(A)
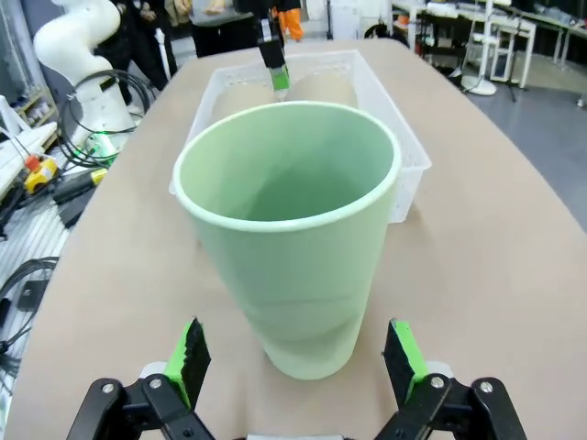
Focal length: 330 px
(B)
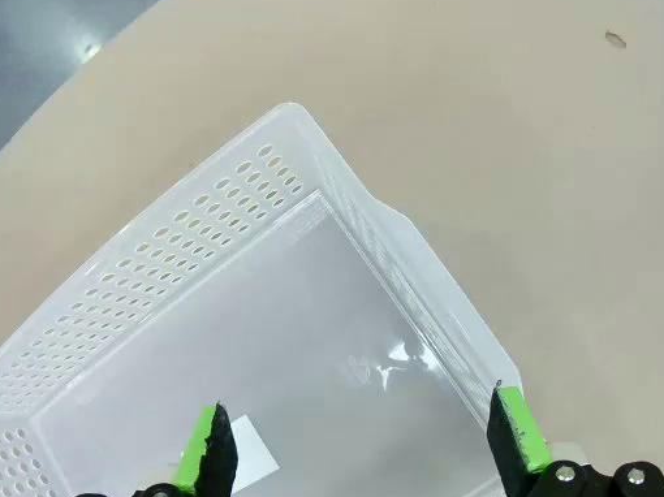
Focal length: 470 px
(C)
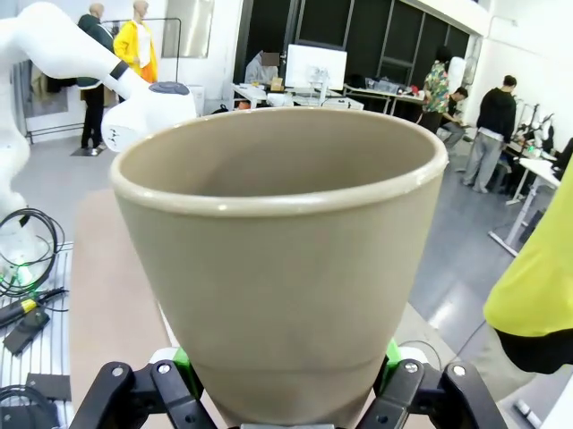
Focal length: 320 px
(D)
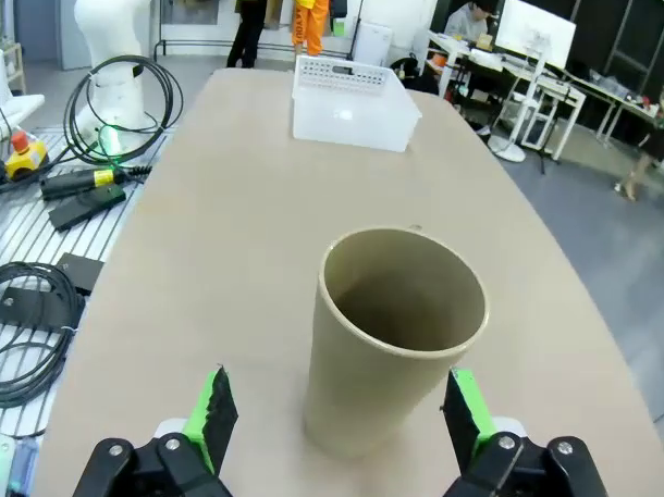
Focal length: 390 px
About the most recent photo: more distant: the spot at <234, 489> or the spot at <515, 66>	The spot at <515, 66>.
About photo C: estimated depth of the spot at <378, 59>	470 centimeters.
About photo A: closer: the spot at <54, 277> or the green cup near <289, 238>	The green cup near <289, 238>.
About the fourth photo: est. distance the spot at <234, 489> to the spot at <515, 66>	341 centimeters.
